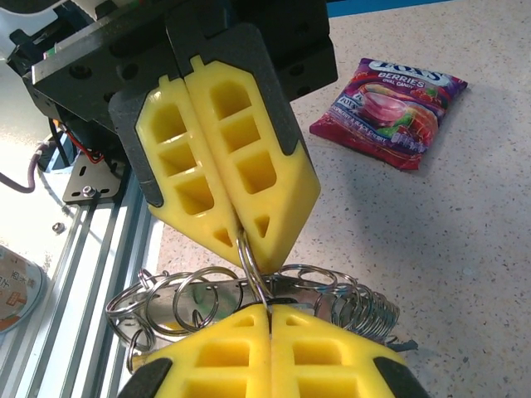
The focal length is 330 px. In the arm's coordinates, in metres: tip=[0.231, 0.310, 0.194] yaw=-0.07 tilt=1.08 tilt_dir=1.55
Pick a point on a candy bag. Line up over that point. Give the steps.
Candy bag: pixel (386, 99)
Spot straight below the gripper: (294, 390)
Gap right in the image ~ 0.121 m
Gap up in the image ~ 0.281 m
Image right, in the arm's axes = (cos(yaw), sin(yaw)) = (cos(-0.07), sin(-0.07)) = (0.998, -0.070)
Image up, in the arm's axes = (-sin(yaw), cos(yaw)) = (0.070, 0.998)
Move = gap right * image right + gap up * image up = 0.121 * (0.998, -0.070) + 0.281 * (0.070, 0.998) = (0.140, 0.272) m
Target = tip + move = (0.231, 0.310) + (0.140, 0.272) = (0.371, 0.582) m
Distance to move = sqrt(0.140**2 + 0.272**2) = 0.306 m
Lined up to begin with (within 0.02 m)? 0.306 >= 0.02, so no
